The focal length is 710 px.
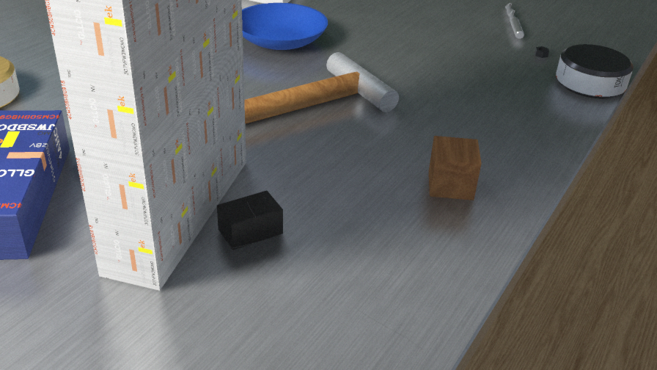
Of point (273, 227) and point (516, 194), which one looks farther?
point (516, 194)

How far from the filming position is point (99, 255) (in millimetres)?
549

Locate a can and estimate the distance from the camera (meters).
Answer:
[594,71], 0.829 meters

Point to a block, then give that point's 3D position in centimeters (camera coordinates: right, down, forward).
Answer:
(454,167), at (11.5, -1.6, 65.0)

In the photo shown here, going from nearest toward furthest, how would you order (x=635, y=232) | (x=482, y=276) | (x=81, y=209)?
(x=482, y=276) → (x=81, y=209) → (x=635, y=232)

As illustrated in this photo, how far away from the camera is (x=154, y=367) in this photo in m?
0.493

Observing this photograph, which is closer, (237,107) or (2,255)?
(2,255)

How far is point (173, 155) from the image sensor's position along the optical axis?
0.529 meters

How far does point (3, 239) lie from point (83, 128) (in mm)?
147

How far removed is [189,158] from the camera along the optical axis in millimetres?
560

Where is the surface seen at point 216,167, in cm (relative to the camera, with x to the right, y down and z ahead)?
(-9.8, -1.6, 62.3)

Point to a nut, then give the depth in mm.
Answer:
[542,52], 929 mm

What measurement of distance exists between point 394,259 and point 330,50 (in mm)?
408

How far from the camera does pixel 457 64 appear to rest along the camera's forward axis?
0.906m

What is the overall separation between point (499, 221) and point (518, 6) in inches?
21.57

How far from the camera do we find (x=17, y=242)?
1.854 feet

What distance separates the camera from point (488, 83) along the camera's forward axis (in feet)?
2.844

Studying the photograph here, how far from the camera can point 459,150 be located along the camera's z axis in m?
0.661

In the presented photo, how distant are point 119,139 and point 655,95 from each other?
7.416 ft

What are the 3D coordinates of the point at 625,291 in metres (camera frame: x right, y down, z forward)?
(0.661, 0.238, 1.579)
